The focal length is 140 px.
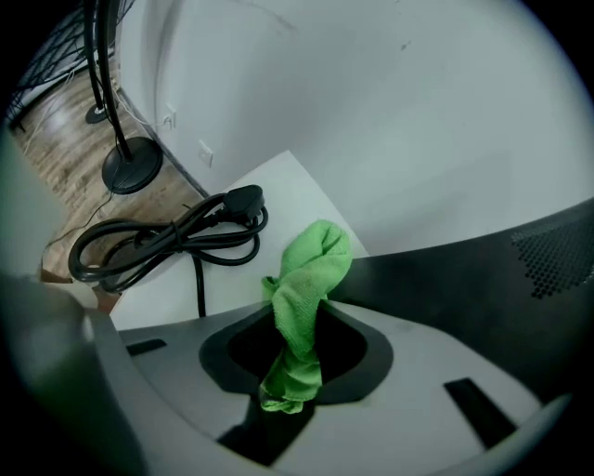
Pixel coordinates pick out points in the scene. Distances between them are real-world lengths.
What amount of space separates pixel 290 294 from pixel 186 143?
82.2cm

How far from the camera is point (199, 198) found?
2.533 ft

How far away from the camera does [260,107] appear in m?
0.267

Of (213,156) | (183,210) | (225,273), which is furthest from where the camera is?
(183,210)

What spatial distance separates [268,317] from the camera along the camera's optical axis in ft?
0.283

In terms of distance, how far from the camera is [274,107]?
0.256 metres

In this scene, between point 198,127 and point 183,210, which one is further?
point 183,210

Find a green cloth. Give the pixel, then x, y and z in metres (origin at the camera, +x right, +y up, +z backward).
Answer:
(312,270), at (0.011, -0.028, -0.107)

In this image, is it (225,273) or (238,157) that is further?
(238,157)

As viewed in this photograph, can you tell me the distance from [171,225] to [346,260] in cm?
14.9

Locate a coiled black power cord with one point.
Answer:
(157,241)

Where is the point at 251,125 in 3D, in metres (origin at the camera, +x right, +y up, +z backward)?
(-0.127, 0.293, -0.313)

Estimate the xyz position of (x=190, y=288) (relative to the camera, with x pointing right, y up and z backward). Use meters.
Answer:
(-0.099, -0.051, -0.106)

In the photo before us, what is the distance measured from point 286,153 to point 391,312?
0.256 m

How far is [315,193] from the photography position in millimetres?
232

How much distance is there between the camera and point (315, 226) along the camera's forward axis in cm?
12.1

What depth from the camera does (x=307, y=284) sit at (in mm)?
102

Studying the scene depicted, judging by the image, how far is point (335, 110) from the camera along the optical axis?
0.213 m

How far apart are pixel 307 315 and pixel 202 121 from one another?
0.642m
